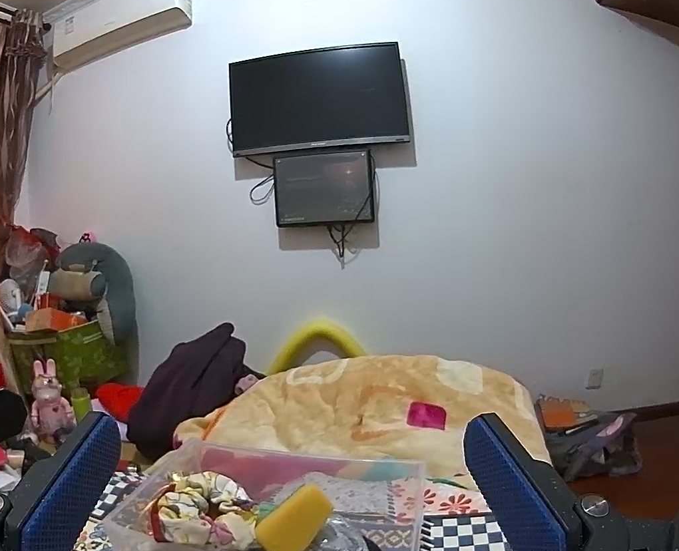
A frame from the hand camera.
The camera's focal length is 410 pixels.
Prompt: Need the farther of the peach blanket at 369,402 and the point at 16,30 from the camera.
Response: Farther: the point at 16,30

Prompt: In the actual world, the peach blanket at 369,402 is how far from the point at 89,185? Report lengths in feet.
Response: Around 5.9 feet, point to point.

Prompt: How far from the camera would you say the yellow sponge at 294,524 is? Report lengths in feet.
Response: 0.9 feet.

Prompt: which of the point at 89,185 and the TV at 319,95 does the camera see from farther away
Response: Probably the point at 89,185.

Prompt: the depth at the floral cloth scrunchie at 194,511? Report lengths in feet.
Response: Looks like 0.9 feet.

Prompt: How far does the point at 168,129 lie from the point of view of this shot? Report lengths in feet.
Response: About 5.7 feet.

